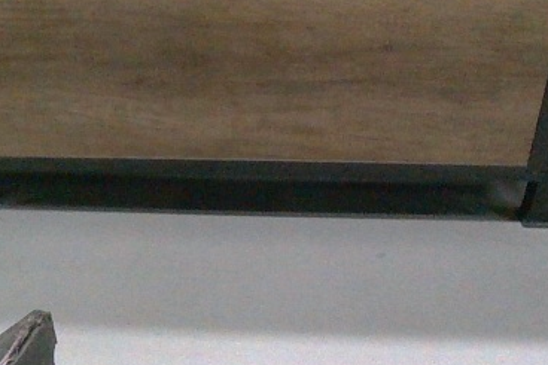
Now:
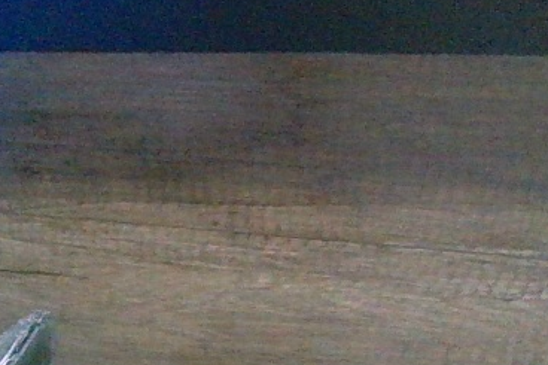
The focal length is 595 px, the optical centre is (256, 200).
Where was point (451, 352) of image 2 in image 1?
moved
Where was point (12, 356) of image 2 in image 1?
on the gripper
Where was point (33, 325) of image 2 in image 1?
on the gripper
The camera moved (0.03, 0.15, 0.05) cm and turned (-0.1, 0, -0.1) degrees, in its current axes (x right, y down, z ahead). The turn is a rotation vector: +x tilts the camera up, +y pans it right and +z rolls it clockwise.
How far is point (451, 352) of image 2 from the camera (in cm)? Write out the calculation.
Match in image 1: it moved, so can't triangulate
Depth ≈ 24.9 cm
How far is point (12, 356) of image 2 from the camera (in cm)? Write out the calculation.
Match in image 1: it moves with the camera, so can't triangulate
Depth ≈ 8.5 cm
